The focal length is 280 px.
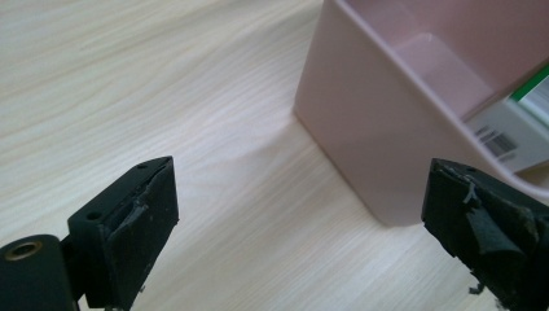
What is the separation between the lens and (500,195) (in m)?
0.069

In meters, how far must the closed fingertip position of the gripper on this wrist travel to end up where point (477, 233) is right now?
0.061

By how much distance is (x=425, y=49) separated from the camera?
1.019 ft

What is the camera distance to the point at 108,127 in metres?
0.236

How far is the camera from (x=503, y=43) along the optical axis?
10.76 inches

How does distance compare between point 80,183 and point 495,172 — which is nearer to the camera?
point 495,172

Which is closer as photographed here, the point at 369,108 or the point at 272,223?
the point at 369,108

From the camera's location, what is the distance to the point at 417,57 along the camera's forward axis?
12.01 inches

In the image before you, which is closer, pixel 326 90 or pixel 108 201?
pixel 108 201

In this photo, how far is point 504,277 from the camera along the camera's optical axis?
0.209 feet

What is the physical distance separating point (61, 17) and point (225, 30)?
0.525 feet

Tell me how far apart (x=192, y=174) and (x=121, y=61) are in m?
0.133

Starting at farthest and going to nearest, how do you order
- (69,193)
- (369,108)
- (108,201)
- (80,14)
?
(80,14), (69,193), (369,108), (108,201)

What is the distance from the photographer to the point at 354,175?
8.78 inches

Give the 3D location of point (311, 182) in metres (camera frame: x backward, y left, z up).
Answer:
(-0.239, -0.032, -0.022)

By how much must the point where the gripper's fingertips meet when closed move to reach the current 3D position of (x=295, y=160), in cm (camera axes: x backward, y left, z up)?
(-13.1, -0.9, 0.4)

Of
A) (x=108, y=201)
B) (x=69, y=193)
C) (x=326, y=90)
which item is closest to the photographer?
(x=108, y=201)

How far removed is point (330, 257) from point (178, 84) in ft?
0.658

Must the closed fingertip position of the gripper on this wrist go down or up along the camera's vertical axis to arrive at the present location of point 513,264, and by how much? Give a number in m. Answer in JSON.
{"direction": "down", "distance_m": 0.017}

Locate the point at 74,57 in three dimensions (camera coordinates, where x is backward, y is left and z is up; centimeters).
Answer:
(-25.8, 18.5, 9.1)

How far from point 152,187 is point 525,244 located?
9.1 centimetres

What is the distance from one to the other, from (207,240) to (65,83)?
0.622ft

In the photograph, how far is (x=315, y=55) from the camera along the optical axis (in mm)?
182

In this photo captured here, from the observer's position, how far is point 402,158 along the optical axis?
16.5 centimetres

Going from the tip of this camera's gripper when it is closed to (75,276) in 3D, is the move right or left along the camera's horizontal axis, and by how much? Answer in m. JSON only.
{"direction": "left", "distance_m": 0.053}

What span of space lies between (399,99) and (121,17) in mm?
282

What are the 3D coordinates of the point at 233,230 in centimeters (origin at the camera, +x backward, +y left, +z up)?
(-21.7, 3.1, -5.7)
